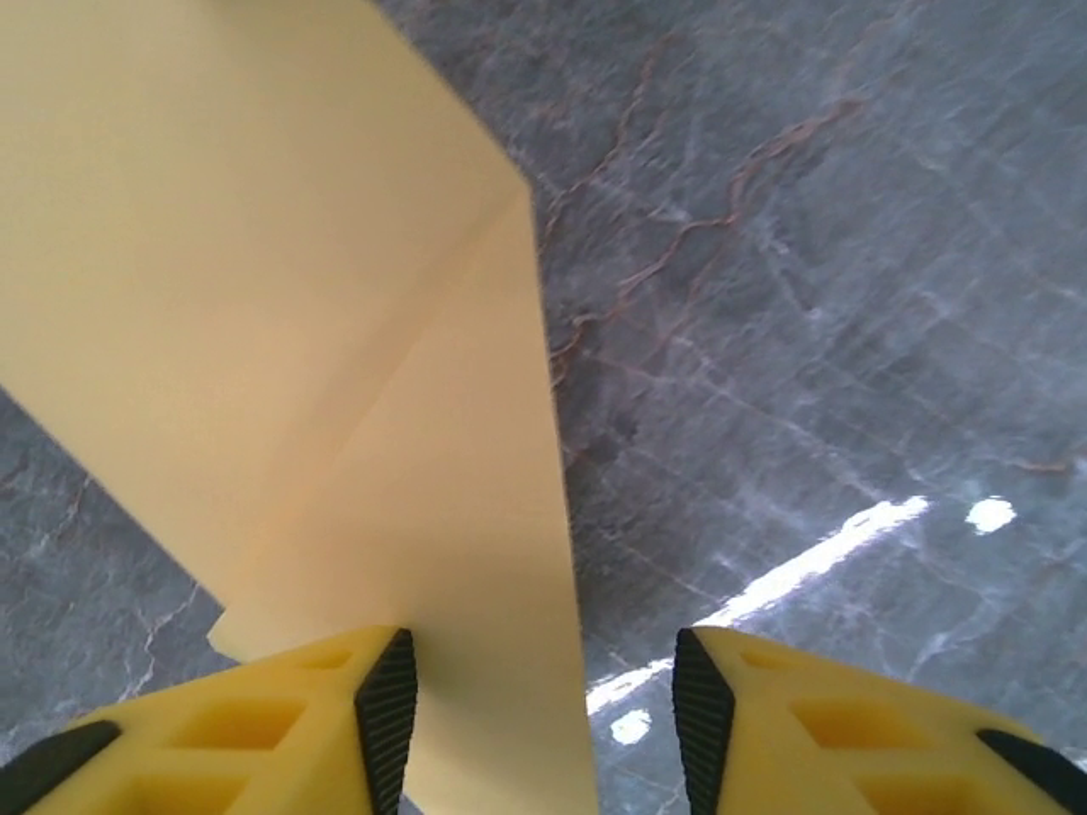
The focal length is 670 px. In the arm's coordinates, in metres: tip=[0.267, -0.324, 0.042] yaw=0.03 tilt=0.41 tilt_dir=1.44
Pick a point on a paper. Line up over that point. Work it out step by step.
Paper: pixel (269, 301)
Spot straight below the gripper: (533, 589)
Gap right in the image: about -0.046 m
Gap up in the image: about 0.053 m
Image right, in the arm's axes = (cos(yaw), sin(yaw)) = (cos(0.03), sin(0.03)) = (1.000, 0.030)
Image up, in the arm's axes = (-sin(yaw), cos(yaw)) = (-0.030, 1.000)
Move = gap right * image right + gap up * image up = -0.046 * (1.000, 0.030) + 0.053 * (-0.030, 1.000) = (-0.048, 0.052) m
New position = tip + move = (0.267, -0.324) + (-0.048, 0.052) = (0.219, -0.272) m
Distance to move = sqrt((-0.048)^2 + 0.052^2) = 0.071 m
Lined up to begin with (within 0.02 m)? 0.071 >= 0.02, so no
